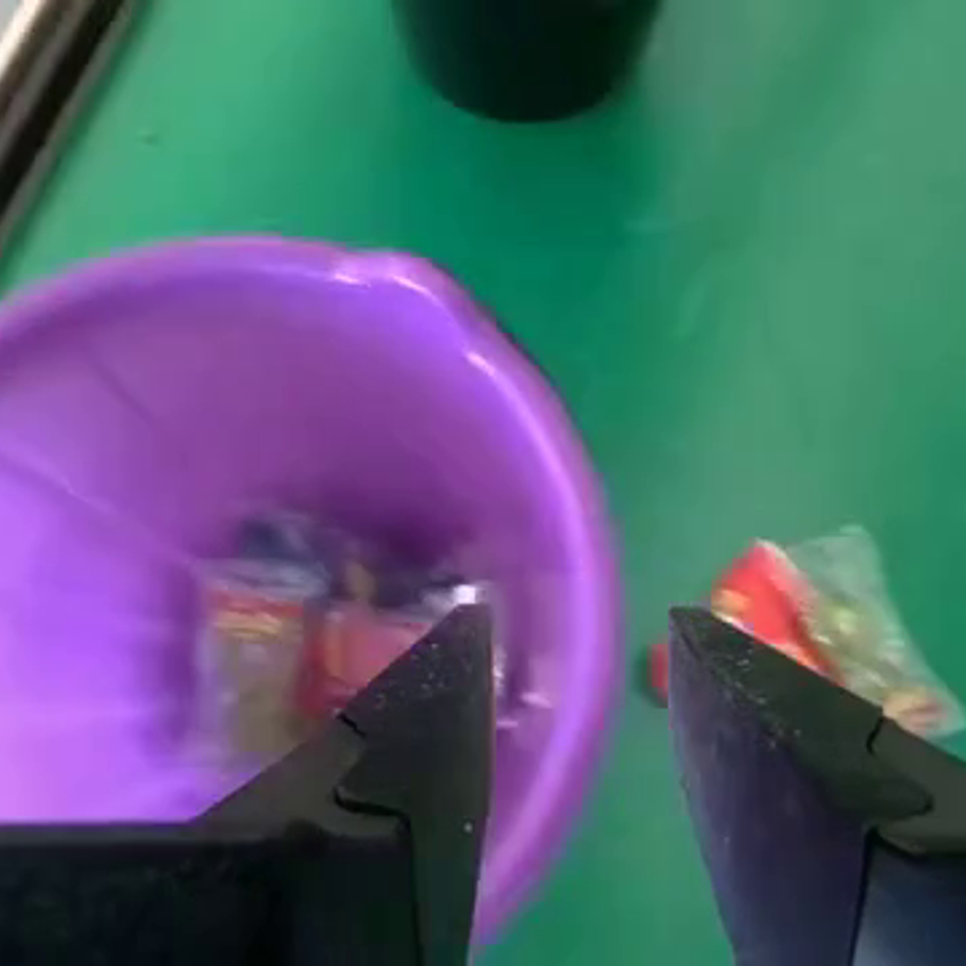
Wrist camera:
[request] What about the purple cup seen at (224, 377), within 100 mm of the jaw tips?
[reply] no
[request] Relative to the gripper's current aim, how far over and up or down is the black cup seen at (524, 57)?
[reply] left: 4 mm; up: 96 mm
[request] How far should the end effector advance along its axis to be level with the black cup seen at (524, 57)?
[reply] 256 mm
